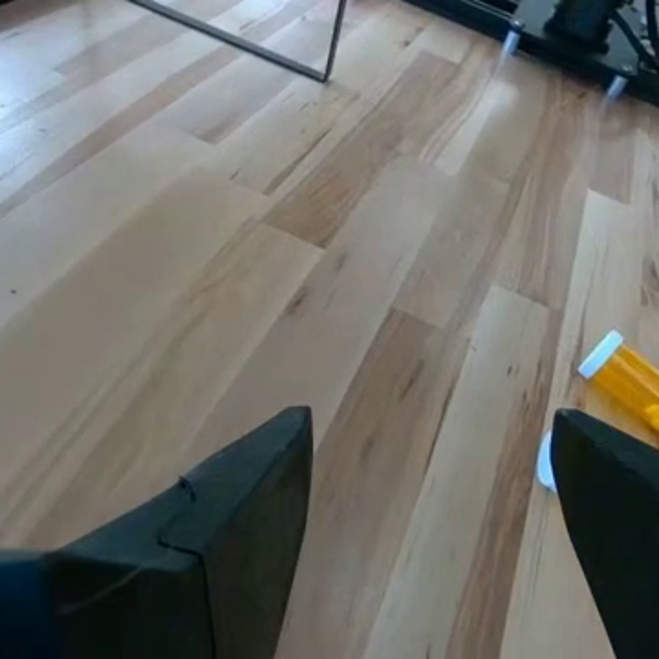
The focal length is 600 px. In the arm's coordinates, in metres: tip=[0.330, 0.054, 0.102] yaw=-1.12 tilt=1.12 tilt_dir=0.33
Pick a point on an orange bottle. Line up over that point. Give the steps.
Orange bottle: at (647, 388)
Going straight down, the gripper lands at: (330, 636)
Error right in the picture ≈ 0.140 m
Error up in the picture ≈ 0.113 m
Picture right, in the arm's axes = (cos(yaw), sin(yaw)) = (cos(-1.12), sin(-1.12)) = (0.436, -0.900)
Picture up, in the arm's axes = (-sin(yaw), cos(yaw)) = (0.900, 0.436)
Move = error right × picture right + error up × picture up = 0.140 × (0.436, -0.900) + 0.113 × (0.900, 0.436) = (0.163, -0.077) m
Target = tip + move = (0.330, 0.054) + (0.163, -0.077) = (0.493, -0.023) m
Length of the move = √(0.163² + (-0.077)²) = 0.180 m
Lined up already (within 0.02 m)? 0.180 ≥ 0.02, so no
